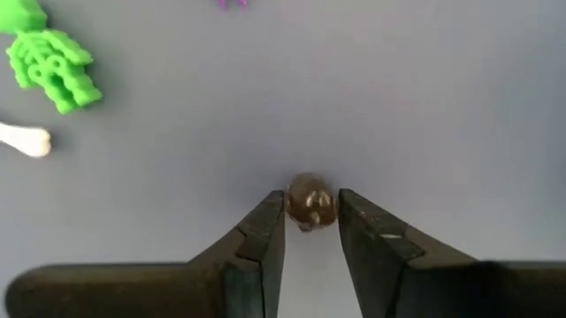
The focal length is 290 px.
dist the grey counter located at x=424, y=105 to the little white plastic bone located at x=25, y=140? A rough figure will do. Answer in a sentence. The segment joining the grey counter located at x=424, y=105 and the little white plastic bone located at x=25, y=140 has a length of 14 centimetres.
Depth to the little white plastic bone located at x=25, y=140, please. A rough figure will do. Answer in a sentence. In camera coordinates, the little white plastic bone located at x=25, y=140 has a depth of 9 centimetres.
What's the range from the camera to the spot at pixel x=82, y=177? A rough figure will do. Answer in a sentence. By my estimate, the spot at pixel x=82, y=177 is 10 centimetres from the camera.
Tell me the distance between the spot at pixel x=237, y=139 and the spot at pixel x=445, y=51. A rough figure will do. Answer in a sentence. The actual distance between the spot at pixel x=237, y=139 and the spot at pixel x=445, y=51 is close to 8 centimetres.
